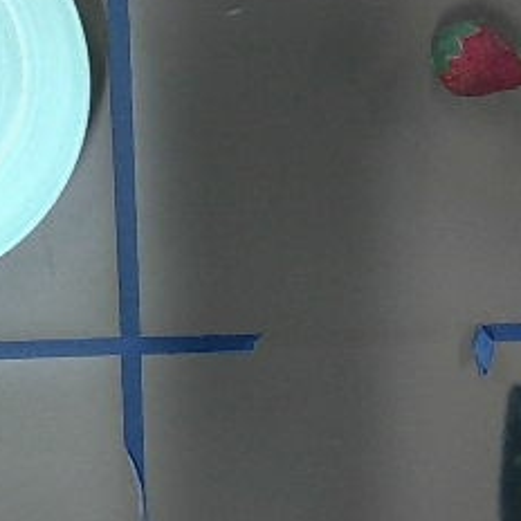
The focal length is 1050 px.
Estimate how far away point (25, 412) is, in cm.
52.5
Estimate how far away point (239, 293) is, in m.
0.50
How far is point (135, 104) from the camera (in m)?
0.47
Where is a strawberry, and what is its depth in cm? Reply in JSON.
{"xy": [474, 61], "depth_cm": 43.4}
